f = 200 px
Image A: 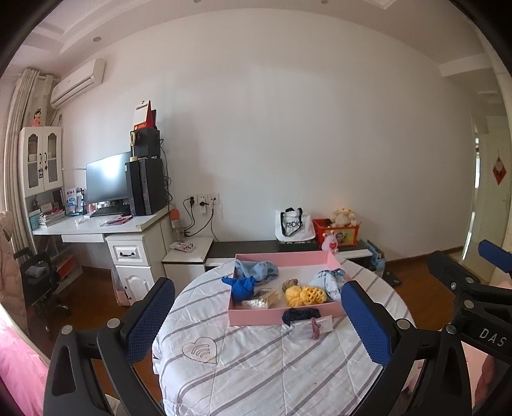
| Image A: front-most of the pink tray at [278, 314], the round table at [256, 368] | The round table. |
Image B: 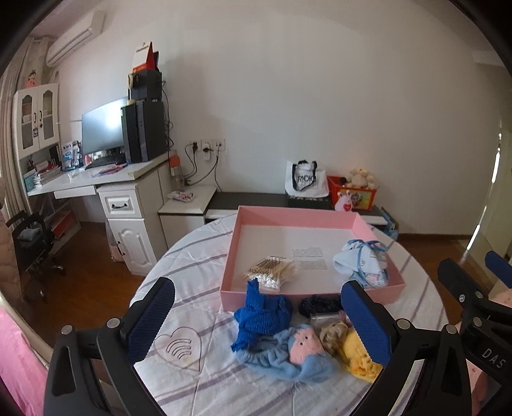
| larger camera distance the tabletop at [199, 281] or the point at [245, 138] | The point at [245, 138]. |
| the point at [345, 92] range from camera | 114.5 centimeters. |
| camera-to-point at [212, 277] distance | 31.0 centimeters. |
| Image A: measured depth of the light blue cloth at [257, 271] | 51.7 centimeters. |
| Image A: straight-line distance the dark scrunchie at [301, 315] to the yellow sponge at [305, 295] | 5.7 centimeters. |
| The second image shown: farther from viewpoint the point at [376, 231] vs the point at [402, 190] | The point at [402, 190]. |
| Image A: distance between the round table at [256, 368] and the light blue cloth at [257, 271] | 27.0 centimeters. |
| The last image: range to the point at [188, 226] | 127.4 centimeters. |
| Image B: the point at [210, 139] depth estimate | 134.6 centimeters. |
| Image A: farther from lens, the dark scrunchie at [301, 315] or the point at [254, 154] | The point at [254, 154]. |
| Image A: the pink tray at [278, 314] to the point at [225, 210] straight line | 126.8 centimeters. |
